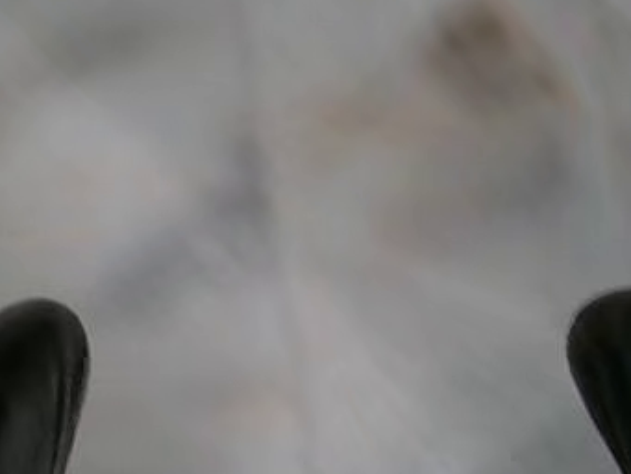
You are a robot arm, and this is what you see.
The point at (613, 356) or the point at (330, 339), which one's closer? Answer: the point at (613, 356)
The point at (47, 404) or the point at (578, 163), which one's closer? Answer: the point at (47, 404)
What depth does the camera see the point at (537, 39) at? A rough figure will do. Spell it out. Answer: seventy-four centimetres
